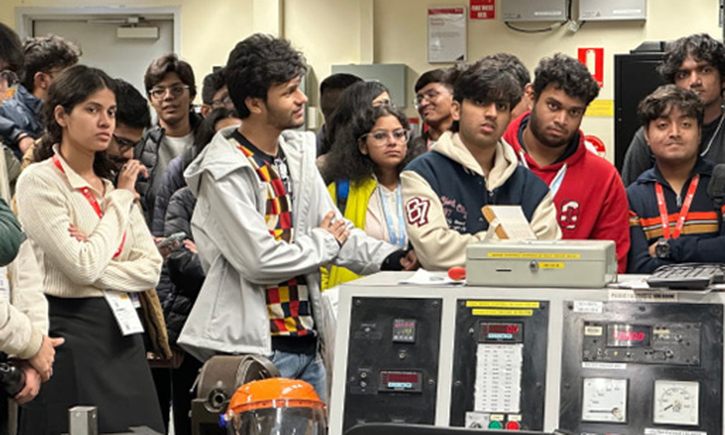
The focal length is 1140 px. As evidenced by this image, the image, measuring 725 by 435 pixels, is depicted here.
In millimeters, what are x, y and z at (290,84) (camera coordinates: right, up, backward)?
(-204, 378, -3227)

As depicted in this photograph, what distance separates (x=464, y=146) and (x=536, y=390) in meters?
1.22

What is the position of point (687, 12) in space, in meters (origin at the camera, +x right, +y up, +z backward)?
(2.21, 1.40, -7.74)

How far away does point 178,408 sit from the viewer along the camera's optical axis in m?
4.09

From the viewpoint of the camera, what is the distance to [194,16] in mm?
8248

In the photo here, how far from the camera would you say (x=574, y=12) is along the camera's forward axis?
788 cm

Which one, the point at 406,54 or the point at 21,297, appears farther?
the point at 406,54

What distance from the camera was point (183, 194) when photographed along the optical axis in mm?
4105

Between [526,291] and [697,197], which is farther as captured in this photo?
[697,197]

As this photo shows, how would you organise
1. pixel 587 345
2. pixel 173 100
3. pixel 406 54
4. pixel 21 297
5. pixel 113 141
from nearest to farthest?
pixel 587 345, pixel 21 297, pixel 113 141, pixel 173 100, pixel 406 54

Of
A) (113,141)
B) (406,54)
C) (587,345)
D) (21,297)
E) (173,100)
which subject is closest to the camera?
(587,345)

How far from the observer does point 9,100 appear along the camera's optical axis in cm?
420

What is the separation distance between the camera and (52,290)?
3157mm

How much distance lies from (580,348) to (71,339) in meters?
1.60

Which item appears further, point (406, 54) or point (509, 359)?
point (406, 54)

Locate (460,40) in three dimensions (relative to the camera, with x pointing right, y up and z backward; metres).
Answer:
(0.69, 1.25, -8.05)

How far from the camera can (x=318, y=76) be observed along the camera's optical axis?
820 centimetres

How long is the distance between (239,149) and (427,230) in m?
0.60

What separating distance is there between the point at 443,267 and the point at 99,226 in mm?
1001

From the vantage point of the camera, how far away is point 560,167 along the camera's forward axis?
3462mm

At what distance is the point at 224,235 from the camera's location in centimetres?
310

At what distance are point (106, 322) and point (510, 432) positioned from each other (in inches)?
77.0

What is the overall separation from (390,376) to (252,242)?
983mm
